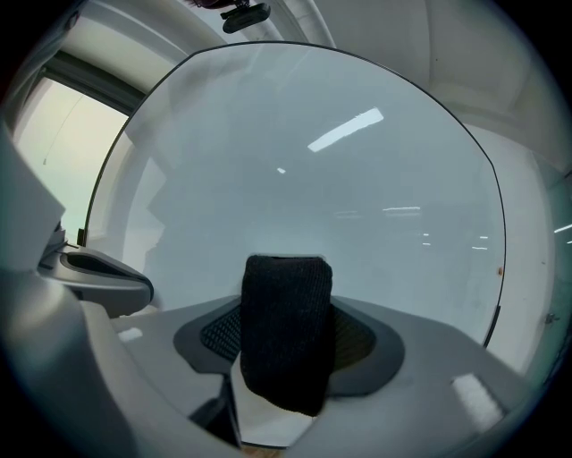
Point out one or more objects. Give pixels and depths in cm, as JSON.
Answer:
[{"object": "eraser", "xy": [287, 332], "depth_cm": 8.0}]

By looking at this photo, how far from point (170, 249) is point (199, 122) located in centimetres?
16.3

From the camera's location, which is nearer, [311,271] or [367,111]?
[311,271]

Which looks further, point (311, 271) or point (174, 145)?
point (174, 145)

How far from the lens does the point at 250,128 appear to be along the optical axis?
134 millimetres

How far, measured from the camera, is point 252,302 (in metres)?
0.090

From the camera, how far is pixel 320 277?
8.9cm

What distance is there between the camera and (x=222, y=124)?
0.134 m

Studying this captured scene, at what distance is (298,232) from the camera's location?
121mm

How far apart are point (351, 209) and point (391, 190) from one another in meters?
0.063

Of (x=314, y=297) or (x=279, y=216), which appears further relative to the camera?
(x=279, y=216)

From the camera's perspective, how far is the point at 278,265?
3.71 inches

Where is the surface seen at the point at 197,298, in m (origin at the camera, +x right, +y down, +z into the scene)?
(-0.088, 0.071, 0.110)

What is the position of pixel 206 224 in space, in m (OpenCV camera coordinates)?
(-0.079, -0.002, 0.119)

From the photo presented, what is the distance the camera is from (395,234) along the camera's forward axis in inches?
4.89

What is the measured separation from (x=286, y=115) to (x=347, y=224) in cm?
14.7

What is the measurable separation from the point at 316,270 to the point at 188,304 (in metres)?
0.133

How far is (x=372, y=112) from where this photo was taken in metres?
0.142
